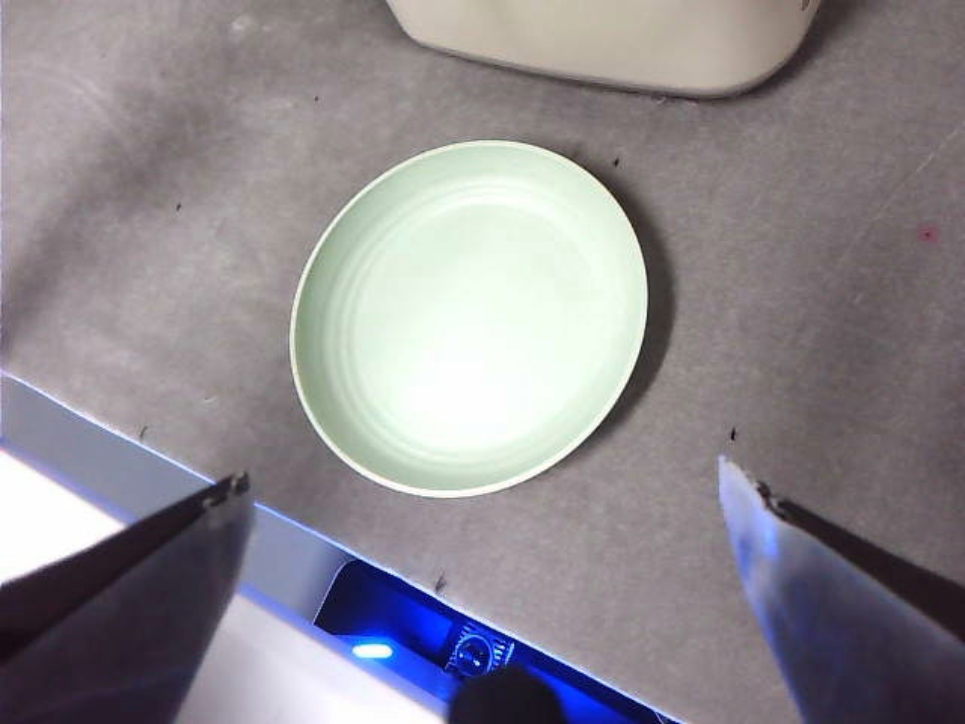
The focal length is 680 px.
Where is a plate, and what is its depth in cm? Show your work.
Location: (471, 309)
Edge pixels: (335, 452), (601, 186)
Size in pixels = √((601 - 335)² + (452 - 186)²) = 376 px
Physical size ≈ 19.7 cm
Distance from the camera = focal length · physical size / size in pixels = 680 · 19.7 / 376 = 35.6 cm
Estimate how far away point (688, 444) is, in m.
0.33
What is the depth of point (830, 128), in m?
0.36
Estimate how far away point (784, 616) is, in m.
0.11
